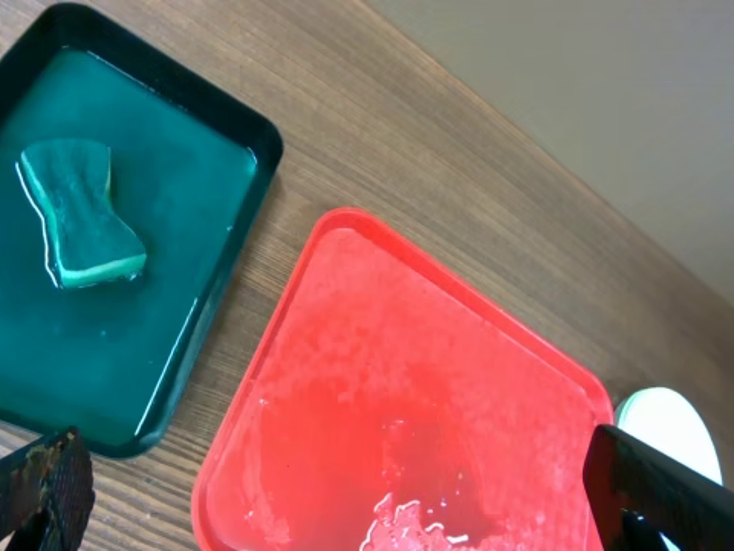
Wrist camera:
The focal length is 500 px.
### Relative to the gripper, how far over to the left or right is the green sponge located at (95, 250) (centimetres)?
Around 15.2 cm to the left.

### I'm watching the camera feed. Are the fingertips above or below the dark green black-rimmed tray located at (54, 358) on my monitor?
In the 2D image, the fingertips are below the dark green black-rimmed tray located at (54, 358).

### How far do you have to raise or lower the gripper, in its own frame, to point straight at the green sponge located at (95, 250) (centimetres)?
The TCP, moving up or down in the gripper's frame to center on the green sponge located at (95, 250), needs to go 4.9 cm down.

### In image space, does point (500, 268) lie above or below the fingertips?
In the photo, point (500, 268) is above the fingertips.

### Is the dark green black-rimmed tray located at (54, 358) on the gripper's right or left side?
Left, that's it.

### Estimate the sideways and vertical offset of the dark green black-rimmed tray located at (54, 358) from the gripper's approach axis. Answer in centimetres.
Move 17.6 cm to the left and 10.8 cm down.

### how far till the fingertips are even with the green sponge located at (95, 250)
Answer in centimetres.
About 21.4 cm, forward only.

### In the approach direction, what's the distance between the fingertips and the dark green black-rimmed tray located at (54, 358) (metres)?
Approx. 0.182 m.

